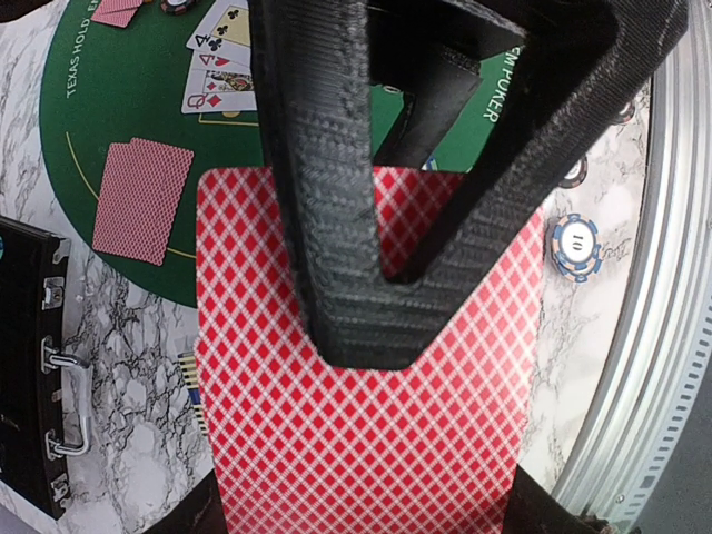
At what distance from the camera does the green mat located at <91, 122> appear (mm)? It's 245 mm away.
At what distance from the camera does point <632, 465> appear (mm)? It's 258 mm away.
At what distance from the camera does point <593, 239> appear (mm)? It's 229 mm away.
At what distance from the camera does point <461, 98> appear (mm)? It's 98 mm away.
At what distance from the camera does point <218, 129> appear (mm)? It's 244 mm away.
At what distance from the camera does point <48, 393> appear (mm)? It's 243 mm away.
